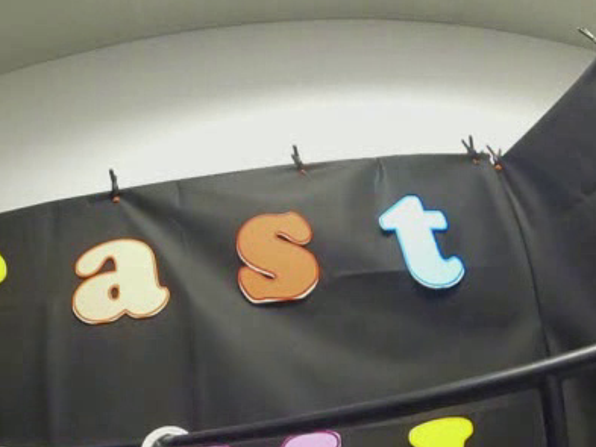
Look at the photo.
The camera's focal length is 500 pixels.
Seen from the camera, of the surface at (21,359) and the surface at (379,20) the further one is the surface at (379,20).
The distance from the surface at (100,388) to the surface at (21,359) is 0.205 metres.
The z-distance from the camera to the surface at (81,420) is 0.848 metres.
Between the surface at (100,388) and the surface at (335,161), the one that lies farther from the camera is the surface at (335,161).
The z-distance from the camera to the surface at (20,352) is 0.905 metres.
